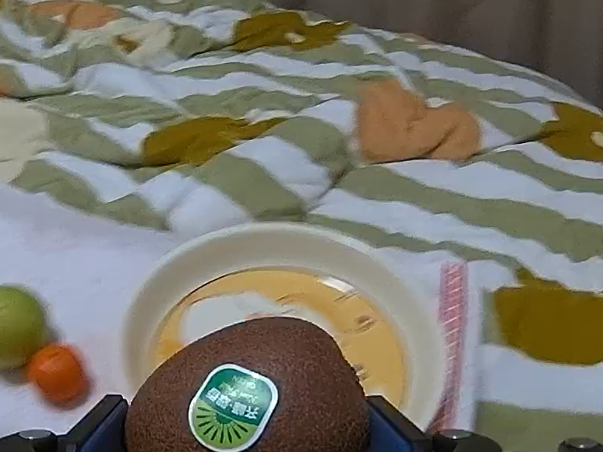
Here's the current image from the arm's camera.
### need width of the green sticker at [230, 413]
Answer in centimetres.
1.6 cm

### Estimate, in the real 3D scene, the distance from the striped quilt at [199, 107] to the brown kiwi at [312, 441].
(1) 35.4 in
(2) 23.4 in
1

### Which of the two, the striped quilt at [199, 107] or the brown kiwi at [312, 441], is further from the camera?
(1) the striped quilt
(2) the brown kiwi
1

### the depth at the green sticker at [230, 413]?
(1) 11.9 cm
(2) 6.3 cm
1

